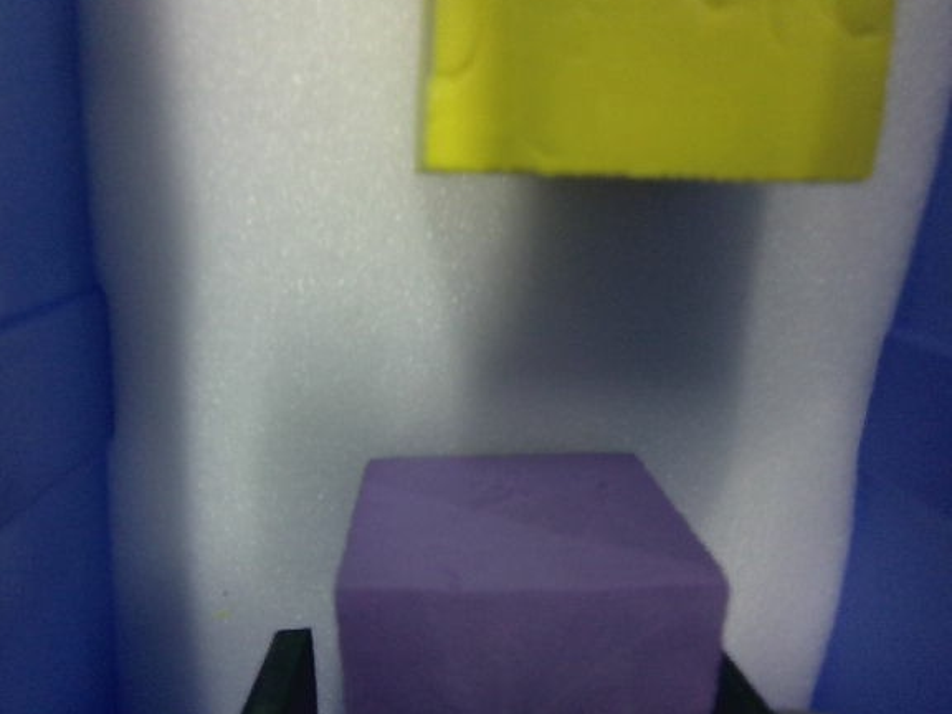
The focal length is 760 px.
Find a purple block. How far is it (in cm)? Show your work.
Location: (531, 623)
Opposite edges: (337, 618), (724, 618)
Size in the image = 724 - 337 = 387 px
Actual size ≈ 6.0 cm
Depth = focal length × actual size / size in the image = 760 × 6.0 / 387 = 11.8 cm
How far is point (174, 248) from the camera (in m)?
0.167
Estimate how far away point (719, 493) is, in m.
0.184
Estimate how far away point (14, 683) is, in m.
0.140
